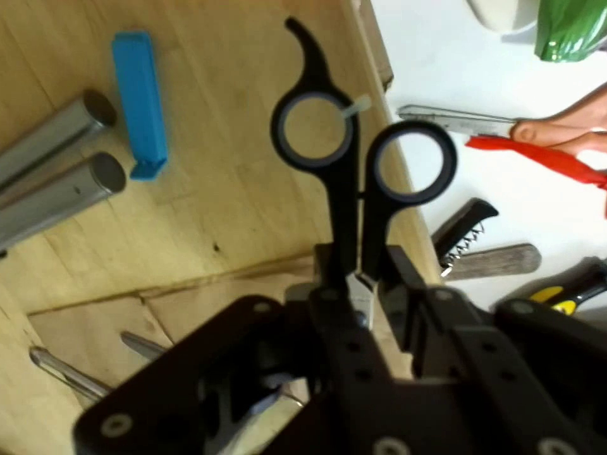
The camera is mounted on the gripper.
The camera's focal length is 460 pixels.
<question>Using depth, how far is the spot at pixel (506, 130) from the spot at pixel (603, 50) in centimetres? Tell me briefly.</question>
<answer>Just about 8 centimeters.</answer>
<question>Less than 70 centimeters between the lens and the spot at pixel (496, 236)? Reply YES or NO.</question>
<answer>YES.</answer>
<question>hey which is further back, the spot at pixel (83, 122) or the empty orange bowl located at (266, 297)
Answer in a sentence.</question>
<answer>This image doesn't seem to have an empty orange bowl in it.</answer>
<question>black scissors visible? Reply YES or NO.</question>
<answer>YES.</answer>
